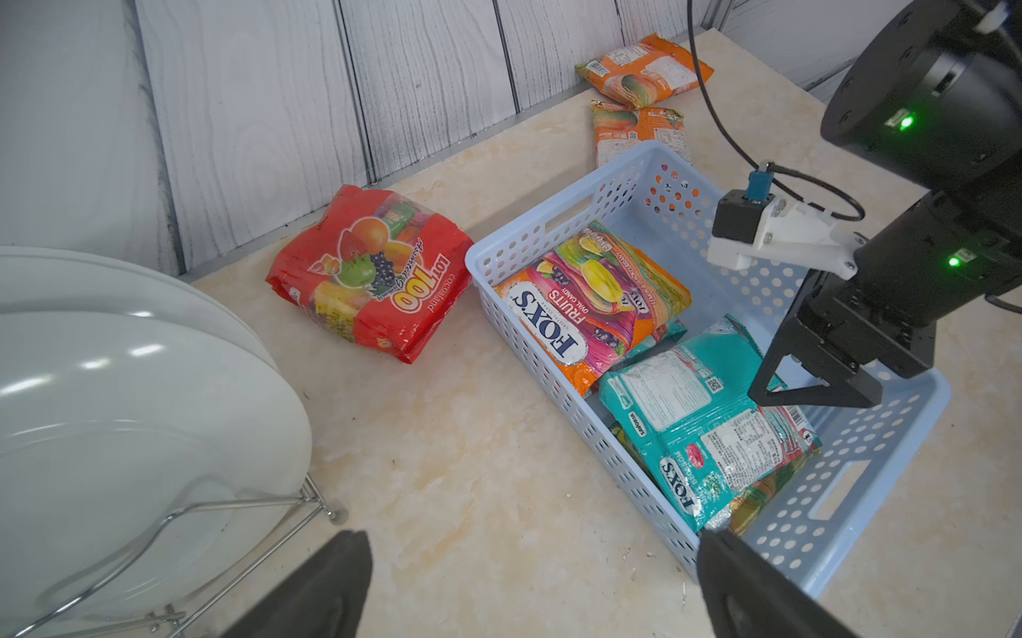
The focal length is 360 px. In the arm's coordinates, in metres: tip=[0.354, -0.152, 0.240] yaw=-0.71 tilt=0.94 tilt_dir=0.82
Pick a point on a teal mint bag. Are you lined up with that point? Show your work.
Teal mint bag: at (711, 442)
Spot straight below the gripper: (509, 532)
Error right in the image ≈ 0.153 m
Error up in the image ≈ 0.057 m
Image right, in the arm's axes = (cos(yaw), sin(yaw)) = (cos(-0.71), sin(-0.71)) = (0.758, -0.652)
Image up, in the arm's axes = (-sin(yaw), cos(yaw)) = (0.652, 0.758)
Move = error right × image right + error up × image up = 0.153 × (0.758, -0.652) + 0.057 × (0.652, 0.758) = (0.153, -0.057) m
New position = tip + move = (0.354, -0.152) + (0.153, -0.057) = (0.507, -0.209) m
Length of the move = √(0.153² + (-0.057)²) = 0.163 m
Lined up (within 0.02 m)? 0.163 ≥ 0.02, so no
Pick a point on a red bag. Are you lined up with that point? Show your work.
Red bag: at (374, 271)
Spot straight below the gripper: (509, 532)
Error right in the image ≈ -0.130 m
Error up in the image ≈ 0.203 m
Image right, in the arm's axes = (cos(yaw), sin(yaw)) = (cos(-0.71), sin(-0.71)) = (0.758, -0.652)
Image up, in the arm's axes = (-sin(yaw), cos(yaw)) = (0.652, 0.758)
Move = error right × image right + error up × image up = -0.130 × (0.758, -0.652) + 0.203 × (0.652, 0.758) = (0.034, 0.239) m
New position = tip + move = (0.354, -0.152) + (0.034, 0.239) = (0.388, 0.087) m
Length of the move = √(0.034² + 0.239²) = 0.241 m
Lined up (within 0.02 m)? 0.241 ≥ 0.02, so no
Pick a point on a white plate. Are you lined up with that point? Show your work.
White plate: at (147, 421)
Spot straight below the gripper: (509, 532)
Error right in the image ≈ -0.177 m
Error up in the image ≈ 0.045 m
Image right, in the arm's axes = (cos(yaw), sin(yaw)) = (cos(-0.71), sin(-0.71)) = (0.758, -0.652)
Image up, in the arm's axes = (-sin(yaw), cos(yaw)) = (0.652, 0.758)
Move = error right × image right + error up × image up = -0.177 × (0.758, -0.652) + 0.045 × (0.652, 0.758) = (-0.105, 0.150) m
New position = tip + move = (0.354, -0.152) + (-0.105, 0.150) = (0.249, -0.002) m
Length of the move = √((-0.105)² + 0.150²) = 0.183 m
Lined up (within 0.02 m)? 0.183 ≥ 0.02, so no
